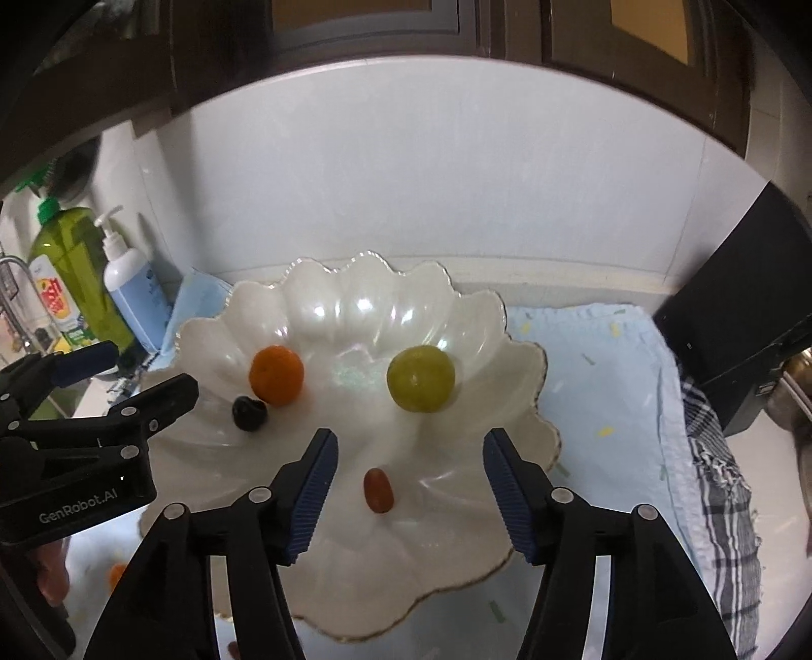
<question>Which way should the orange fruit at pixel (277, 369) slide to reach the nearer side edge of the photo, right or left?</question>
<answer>left</answer>
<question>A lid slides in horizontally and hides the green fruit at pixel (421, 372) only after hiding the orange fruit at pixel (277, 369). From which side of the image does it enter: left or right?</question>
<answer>left</answer>
